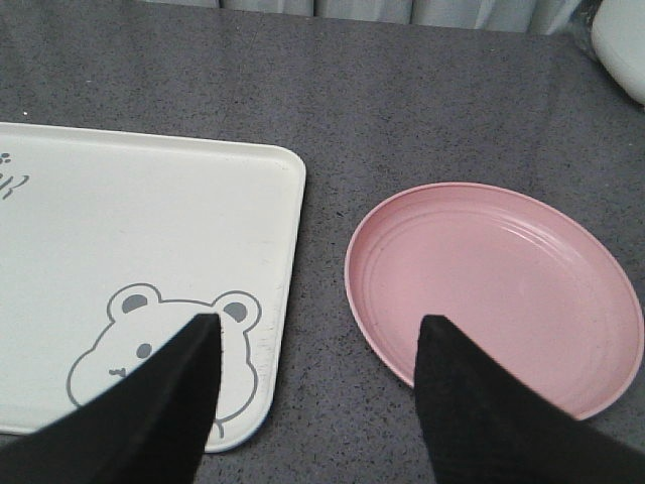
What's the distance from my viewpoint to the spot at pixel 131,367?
The spot at pixel 131,367 sits about 12.5in away.
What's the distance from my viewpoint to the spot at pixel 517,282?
The spot at pixel 517,282 sits about 14.6in away.
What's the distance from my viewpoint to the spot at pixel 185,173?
The spot at pixel 185,173 sits about 17.2in away.
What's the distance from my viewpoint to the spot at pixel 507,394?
The spot at pixel 507,394 sits about 3.3in away.
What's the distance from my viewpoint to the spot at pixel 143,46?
The spot at pixel 143,46 sits about 23.4in away.
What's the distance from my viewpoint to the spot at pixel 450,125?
The spot at pixel 450,125 sits about 20.2in away.
